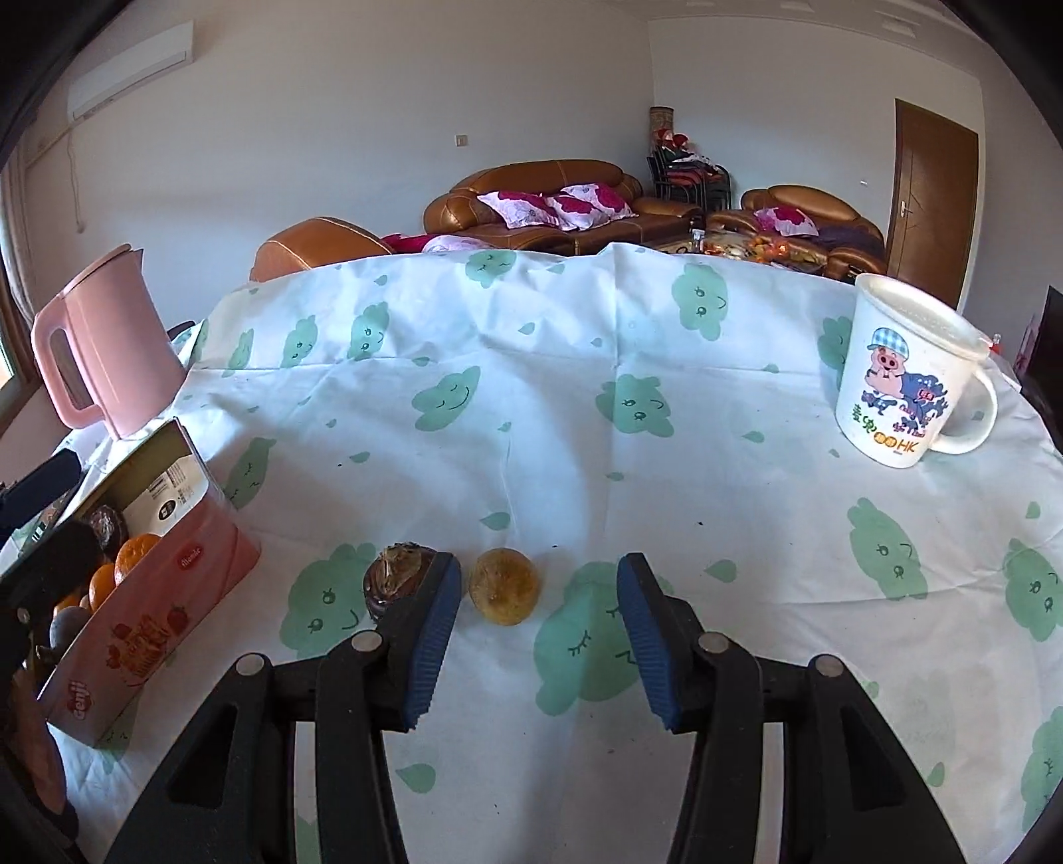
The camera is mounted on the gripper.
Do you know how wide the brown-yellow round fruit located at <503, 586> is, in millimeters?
25 mm
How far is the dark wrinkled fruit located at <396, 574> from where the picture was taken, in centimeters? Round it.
14 cm
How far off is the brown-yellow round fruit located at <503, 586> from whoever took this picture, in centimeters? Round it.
14 cm
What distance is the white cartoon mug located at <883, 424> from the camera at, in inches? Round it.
7 in
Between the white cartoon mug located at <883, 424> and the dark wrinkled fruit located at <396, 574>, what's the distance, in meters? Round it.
0.26 m
